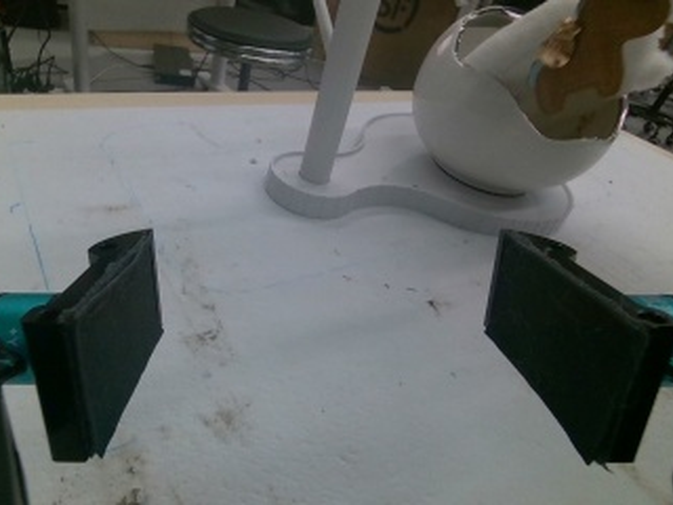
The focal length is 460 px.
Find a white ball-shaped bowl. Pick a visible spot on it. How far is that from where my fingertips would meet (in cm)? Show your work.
Where the fingertips would meet: pixel (323, 282), depth ≈ 11.4 cm
White ball-shaped bowl: pixel (486, 144), depth ≈ 28.4 cm
Forward = object depth - fingertip depth = 28.4 - 11.4 = 17.0 cm
Right of the fingertips ≈ 11.7 cm
Down from the fingertips ≈ -7.5 cm
Straight-line distance = √(forward² + right² + down²) = √(17.0² + 11.7² + (-7.5)²) = 22.0 cm
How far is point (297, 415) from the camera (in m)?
0.17
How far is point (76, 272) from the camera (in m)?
0.21
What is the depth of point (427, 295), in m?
0.25
